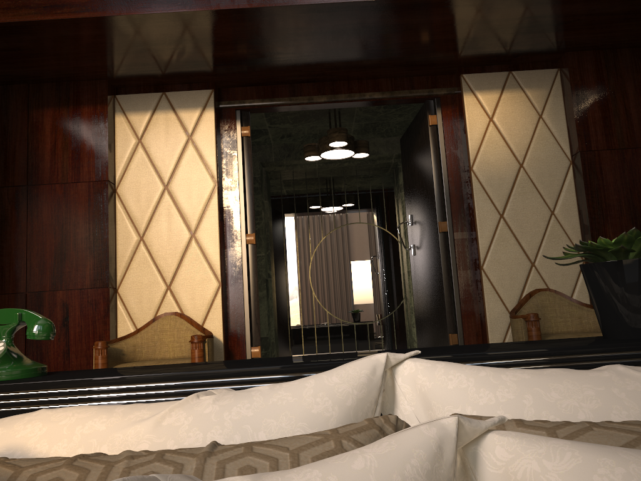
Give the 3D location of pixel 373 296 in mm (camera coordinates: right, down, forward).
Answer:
(483, 512, 5072)

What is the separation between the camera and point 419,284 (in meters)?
3.91

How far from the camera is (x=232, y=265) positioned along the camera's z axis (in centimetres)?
332

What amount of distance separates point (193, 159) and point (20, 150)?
0.97 m

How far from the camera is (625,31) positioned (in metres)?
3.08

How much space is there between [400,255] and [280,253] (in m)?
1.11

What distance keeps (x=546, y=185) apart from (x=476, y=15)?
1068mm

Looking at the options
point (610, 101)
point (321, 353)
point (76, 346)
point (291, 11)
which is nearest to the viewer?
point (291, 11)

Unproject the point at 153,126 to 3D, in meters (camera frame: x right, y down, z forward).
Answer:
(-0.99, -0.68, 3.30)

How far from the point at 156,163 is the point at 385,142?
232cm

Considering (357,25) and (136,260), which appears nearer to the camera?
(357,25)

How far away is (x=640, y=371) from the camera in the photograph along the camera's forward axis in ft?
2.32

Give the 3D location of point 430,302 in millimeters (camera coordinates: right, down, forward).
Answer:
(724, 408, 3635)

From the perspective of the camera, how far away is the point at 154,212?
3241mm

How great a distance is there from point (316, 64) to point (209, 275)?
4.50 ft

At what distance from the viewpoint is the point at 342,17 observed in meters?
2.75

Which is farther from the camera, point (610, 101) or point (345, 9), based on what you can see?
point (610, 101)

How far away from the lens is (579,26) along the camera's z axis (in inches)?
118

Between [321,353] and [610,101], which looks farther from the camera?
[321,353]

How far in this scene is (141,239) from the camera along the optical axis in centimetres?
322

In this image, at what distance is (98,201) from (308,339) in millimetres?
2467

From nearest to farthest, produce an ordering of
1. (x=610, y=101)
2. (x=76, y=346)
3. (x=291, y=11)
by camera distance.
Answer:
(x=291, y=11) → (x=76, y=346) → (x=610, y=101)

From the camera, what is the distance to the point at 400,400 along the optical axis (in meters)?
0.77
